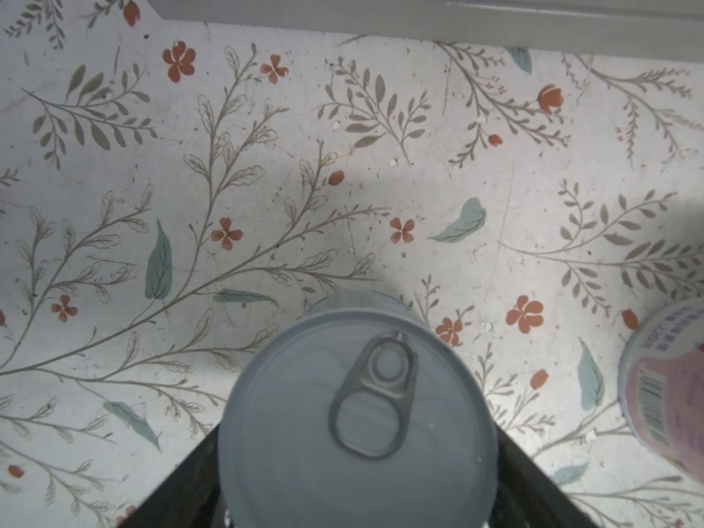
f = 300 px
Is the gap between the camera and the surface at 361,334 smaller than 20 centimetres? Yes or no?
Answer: yes
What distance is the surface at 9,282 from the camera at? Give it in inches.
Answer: about 5.7 inches
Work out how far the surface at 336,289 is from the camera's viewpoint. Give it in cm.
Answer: about 14.1 centimetres
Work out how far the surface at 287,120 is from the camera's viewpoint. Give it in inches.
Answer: about 5.5 inches
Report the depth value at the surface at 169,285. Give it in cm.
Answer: about 14.3 centimetres
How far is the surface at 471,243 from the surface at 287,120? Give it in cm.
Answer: about 10.2 centimetres
